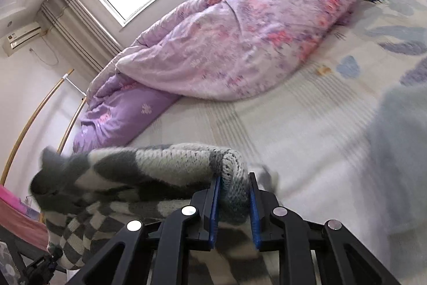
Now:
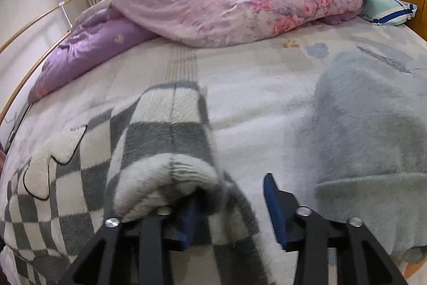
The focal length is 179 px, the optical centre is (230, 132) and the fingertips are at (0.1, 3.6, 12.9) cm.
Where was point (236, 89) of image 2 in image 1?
[293, 144]
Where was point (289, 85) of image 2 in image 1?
[340, 124]
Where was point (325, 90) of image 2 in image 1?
[384, 146]
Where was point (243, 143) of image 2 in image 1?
[319, 202]
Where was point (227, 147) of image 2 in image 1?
[306, 210]
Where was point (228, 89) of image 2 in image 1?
[287, 147]
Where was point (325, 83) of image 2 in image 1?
[382, 138]
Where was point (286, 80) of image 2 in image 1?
[335, 118]
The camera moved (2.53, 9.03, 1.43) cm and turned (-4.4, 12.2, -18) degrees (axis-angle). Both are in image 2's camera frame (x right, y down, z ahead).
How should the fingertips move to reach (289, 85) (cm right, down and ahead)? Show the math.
In image 1: (340, 124)
Lens distortion: too large to triangulate
Estimated depth ≈ 26.8 cm
Right of the camera ≈ 9.5 cm
Down from the camera ≈ -7.4 cm
Offset = (right, down, depth) - fingertips = (9.5, -7.4, 26.8) - (0.1, 3.6, 12.9) = (9.4, -11.0, 13.9) cm
Would the fingertips close on that exact spot? no
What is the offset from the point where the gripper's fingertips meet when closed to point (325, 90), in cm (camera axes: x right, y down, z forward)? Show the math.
In image 1: (384, 146)
Lens distortion: too large to triangulate
Estimated depth ≈ 15.9 cm
Right of the camera ≈ 9.6 cm
Down from the camera ≈ -4.2 cm
Offset = (right, down, depth) - fingertips = (9.6, -4.2, 15.9) - (0.1, 3.6, 12.9) = (9.5, -7.8, 3.0) cm
Would the fingertips close on that exact spot? no
